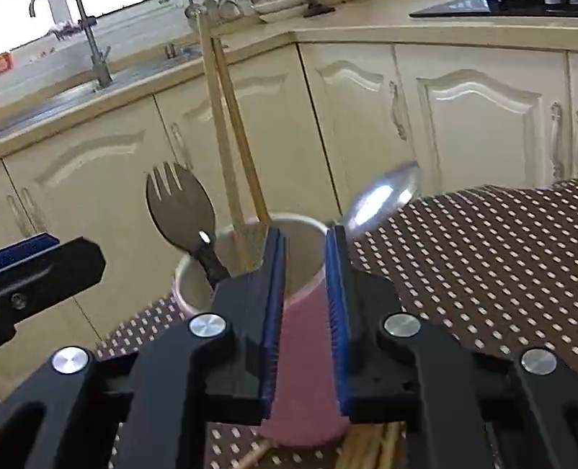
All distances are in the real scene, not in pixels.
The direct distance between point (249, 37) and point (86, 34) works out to 0.55 m.
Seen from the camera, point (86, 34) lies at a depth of 1.23 m.
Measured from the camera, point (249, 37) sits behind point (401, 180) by 1.07 m.
